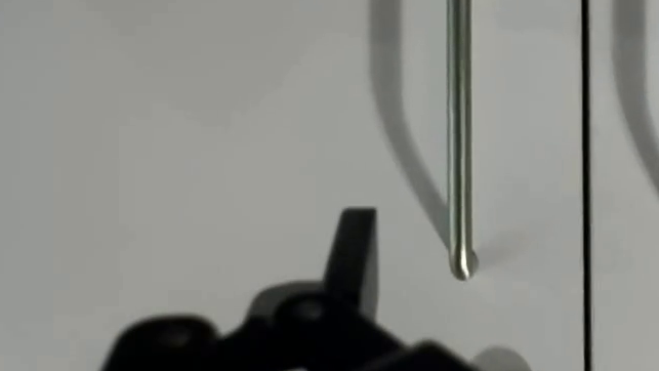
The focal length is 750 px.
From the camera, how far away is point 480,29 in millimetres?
259

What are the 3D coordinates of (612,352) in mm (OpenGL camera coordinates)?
(99, -59, -255)

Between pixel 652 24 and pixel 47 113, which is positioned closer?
pixel 652 24

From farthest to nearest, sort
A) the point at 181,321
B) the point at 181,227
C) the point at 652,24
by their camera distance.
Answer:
the point at 181,227, the point at 652,24, the point at 181,321

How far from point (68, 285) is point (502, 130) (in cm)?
17.1

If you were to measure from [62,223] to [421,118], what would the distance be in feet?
0.46

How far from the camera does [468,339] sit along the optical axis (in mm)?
265

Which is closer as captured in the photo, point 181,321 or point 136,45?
point 181,321

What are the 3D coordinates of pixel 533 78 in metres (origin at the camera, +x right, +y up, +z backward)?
(0.071, 0.038, -0.255)

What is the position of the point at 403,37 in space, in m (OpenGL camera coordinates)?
(0.027, 0.053, -0.266)

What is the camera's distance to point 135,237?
293 mm

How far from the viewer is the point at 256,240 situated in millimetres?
282

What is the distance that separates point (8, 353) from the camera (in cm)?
30.6

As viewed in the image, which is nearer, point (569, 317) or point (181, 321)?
point (181, 321)

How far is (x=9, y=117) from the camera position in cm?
30.2

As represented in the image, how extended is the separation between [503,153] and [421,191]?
1.27 inches

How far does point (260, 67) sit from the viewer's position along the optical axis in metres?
0.28

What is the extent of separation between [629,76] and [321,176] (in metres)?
0.12

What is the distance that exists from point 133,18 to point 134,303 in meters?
0.11

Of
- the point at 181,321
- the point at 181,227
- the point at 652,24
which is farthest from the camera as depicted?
the point at 181,227

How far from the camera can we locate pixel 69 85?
29.6 centimetres

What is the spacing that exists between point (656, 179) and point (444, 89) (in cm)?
8.1

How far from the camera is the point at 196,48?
28.4cm
